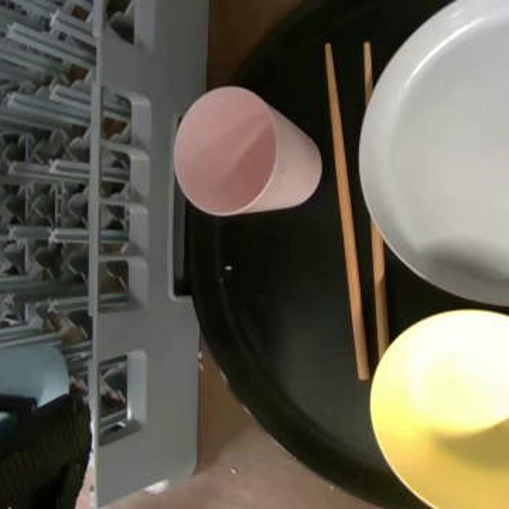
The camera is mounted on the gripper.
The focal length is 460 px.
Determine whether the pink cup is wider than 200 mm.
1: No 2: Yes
1

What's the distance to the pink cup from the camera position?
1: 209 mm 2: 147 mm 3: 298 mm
3

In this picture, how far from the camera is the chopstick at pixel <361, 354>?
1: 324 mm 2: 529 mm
1

